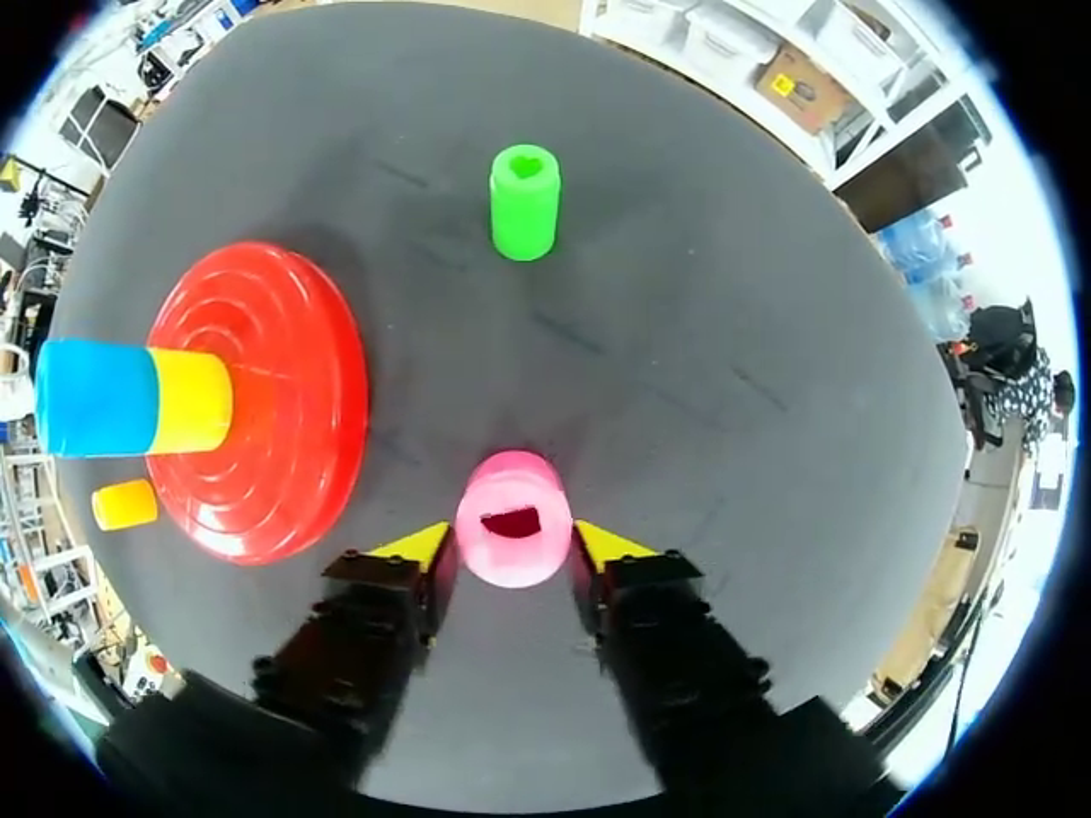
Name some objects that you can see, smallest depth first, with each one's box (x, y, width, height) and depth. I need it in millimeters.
1. green cylinder: [489, 145, 72, 116], 102 mm
2. red plate: [147, 242, 221, 324], 128 mm

